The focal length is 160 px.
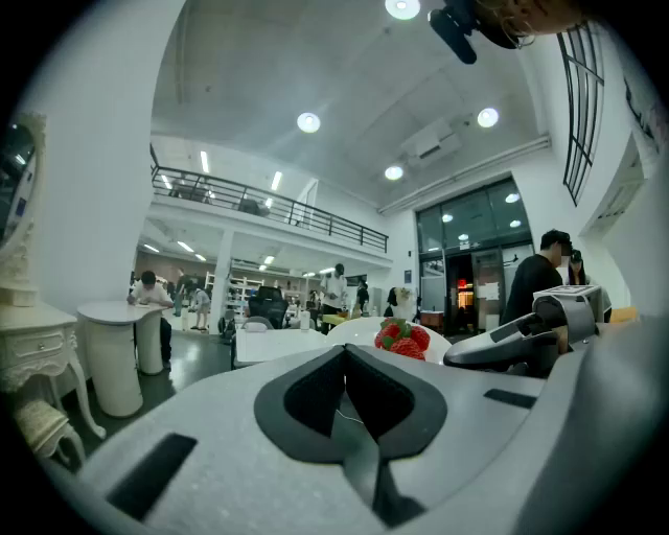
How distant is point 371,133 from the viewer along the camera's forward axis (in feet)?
12.046

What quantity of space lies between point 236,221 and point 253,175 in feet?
11.397

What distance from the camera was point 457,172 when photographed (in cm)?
383.0

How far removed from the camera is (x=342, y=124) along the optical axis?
11.367ft

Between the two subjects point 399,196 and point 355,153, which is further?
point 399,196

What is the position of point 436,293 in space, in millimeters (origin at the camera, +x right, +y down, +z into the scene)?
(3204, 833, 4665)

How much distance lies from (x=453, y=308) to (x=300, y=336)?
194.04 inches

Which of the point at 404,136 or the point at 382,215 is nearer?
the point at 404,136

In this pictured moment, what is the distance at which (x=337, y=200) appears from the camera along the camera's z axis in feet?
17.510

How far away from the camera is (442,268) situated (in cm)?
462.6

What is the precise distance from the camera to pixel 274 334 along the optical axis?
1.163m

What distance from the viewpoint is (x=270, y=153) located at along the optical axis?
3.869 m

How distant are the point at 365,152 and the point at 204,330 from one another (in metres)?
6.775

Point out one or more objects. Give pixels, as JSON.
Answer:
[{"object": "people", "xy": [145, 293]}]

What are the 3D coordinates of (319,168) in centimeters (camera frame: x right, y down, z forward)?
(-63.9, -331.3, 475.0)

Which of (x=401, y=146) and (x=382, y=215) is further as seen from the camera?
(x=382, y=215)

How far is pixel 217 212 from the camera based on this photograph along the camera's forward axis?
9.626 ft

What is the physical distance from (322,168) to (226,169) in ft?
12.606
